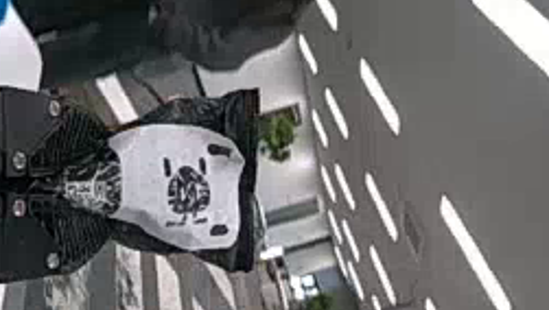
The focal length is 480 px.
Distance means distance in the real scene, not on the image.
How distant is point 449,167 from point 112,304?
3.31 meters

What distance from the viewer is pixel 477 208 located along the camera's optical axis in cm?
417.9

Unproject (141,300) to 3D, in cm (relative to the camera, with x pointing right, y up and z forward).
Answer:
(-89.2, -97.1, 309.0)

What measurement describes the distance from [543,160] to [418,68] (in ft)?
6.17

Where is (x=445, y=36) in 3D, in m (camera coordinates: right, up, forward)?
(1.353, 0.946, 3.865)

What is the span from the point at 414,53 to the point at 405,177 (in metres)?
1.92

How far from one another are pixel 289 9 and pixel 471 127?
276.6cm

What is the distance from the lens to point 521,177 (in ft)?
10.78

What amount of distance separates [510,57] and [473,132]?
913 mm

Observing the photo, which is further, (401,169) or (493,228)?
(401,169)

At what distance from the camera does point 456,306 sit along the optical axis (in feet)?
18.21

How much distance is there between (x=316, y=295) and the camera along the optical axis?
9742mm

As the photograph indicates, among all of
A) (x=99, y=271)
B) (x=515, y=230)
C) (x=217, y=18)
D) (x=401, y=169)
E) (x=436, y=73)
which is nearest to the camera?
(x=217, y=18)

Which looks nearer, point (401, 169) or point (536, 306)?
point (536, 306)

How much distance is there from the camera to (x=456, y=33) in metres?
3.65

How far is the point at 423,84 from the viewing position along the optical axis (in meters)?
4.60

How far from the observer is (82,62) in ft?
4.96

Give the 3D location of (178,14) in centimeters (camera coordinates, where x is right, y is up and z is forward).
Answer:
(-29.6, 43.2, 147.1)

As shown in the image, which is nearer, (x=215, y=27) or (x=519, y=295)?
(x=215, y=27)

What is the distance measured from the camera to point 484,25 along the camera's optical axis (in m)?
3.21

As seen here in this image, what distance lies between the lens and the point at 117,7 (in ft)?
4.77

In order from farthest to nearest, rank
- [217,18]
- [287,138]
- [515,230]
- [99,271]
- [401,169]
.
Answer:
1. [287,138]
2. [401,169]
3. [515,230]
4. [99,271]
5. [217,18]

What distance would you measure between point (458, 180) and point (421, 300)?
3.01 meters
